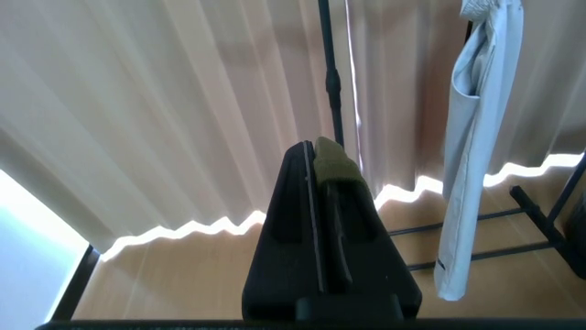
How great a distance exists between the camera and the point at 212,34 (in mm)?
850

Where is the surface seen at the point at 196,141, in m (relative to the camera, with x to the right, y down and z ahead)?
(-0.346, -0.083, 1.105)

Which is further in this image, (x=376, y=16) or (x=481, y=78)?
(x=376, y=16)

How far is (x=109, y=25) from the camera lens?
0.801 metres

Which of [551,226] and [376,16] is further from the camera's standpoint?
[551,226]

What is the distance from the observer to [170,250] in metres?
1.477

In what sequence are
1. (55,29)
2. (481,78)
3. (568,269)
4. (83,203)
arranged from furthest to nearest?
(83,203) > (568,269) > (55,29) > (481,78)

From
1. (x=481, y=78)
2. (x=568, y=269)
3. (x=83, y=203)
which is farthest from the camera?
(x=83, y=203)

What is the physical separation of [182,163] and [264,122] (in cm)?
37.1

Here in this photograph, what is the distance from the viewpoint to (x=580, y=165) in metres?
0.931

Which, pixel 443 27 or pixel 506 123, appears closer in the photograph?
pixel 443 27

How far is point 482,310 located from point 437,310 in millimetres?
140

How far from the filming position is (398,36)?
892 mm

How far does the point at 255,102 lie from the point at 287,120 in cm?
13.9

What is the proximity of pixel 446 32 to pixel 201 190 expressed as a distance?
3.491 feet

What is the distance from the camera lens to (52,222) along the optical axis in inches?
52.22

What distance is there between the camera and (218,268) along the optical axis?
135.6 cm

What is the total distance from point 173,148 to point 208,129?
0.530 ft

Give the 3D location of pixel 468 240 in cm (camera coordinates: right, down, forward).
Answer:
(42.9, 18.5, 71.1)

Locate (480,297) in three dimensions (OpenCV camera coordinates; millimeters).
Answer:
(655, 460, 1014)

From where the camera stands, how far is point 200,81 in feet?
3.101

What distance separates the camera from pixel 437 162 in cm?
126.3

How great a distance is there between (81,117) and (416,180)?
1.322 m
